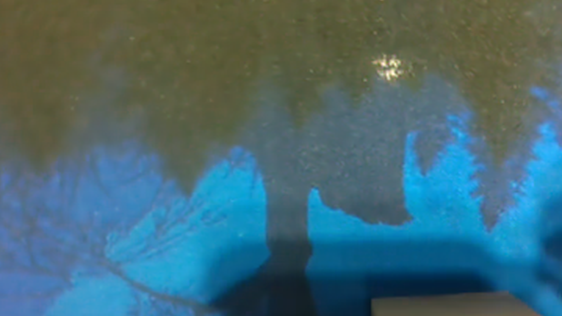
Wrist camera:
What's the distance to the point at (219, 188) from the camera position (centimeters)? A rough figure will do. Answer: 25
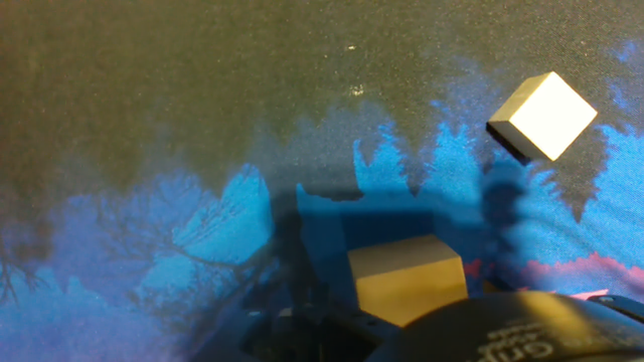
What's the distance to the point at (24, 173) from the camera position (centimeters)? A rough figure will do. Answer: 24
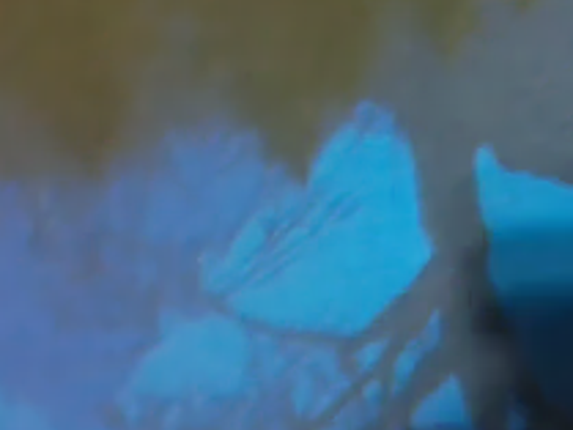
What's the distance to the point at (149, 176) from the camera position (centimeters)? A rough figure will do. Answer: 31
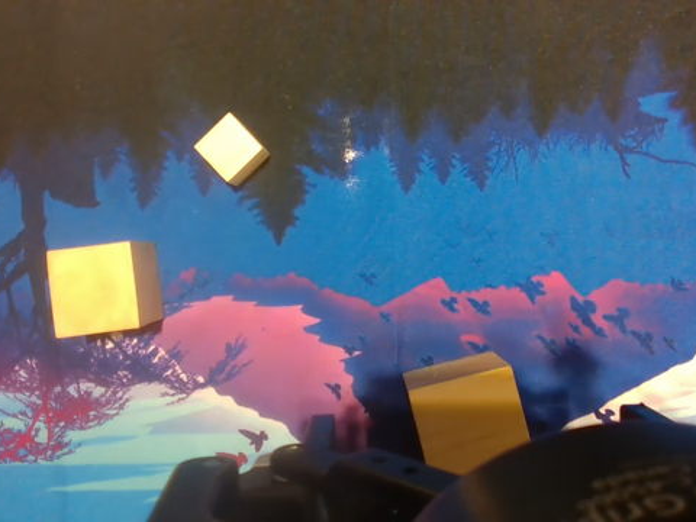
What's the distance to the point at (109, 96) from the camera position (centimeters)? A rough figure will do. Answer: 43
